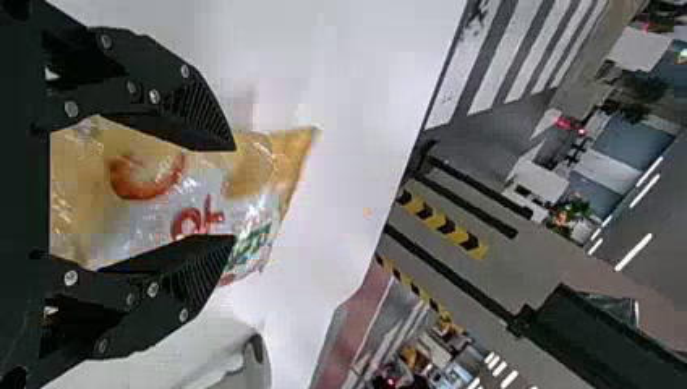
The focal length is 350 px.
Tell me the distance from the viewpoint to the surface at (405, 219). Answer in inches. Approx. 106.8 in.
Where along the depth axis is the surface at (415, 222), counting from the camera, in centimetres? Approx. 266.5 cm.
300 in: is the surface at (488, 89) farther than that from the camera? Nope.
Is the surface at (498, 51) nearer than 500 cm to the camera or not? Yep.
